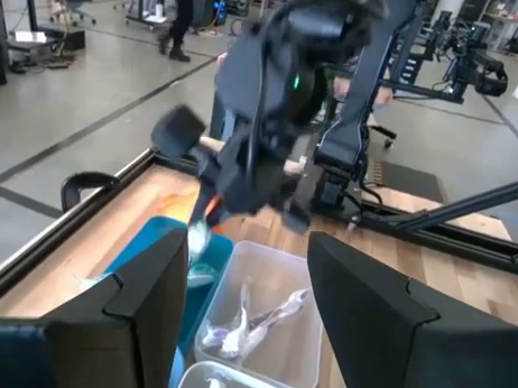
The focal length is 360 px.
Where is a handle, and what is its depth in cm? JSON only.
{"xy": [83, 181], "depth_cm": 62.8}
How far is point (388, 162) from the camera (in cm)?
286.4
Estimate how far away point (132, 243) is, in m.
0.477
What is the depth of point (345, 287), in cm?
8.1
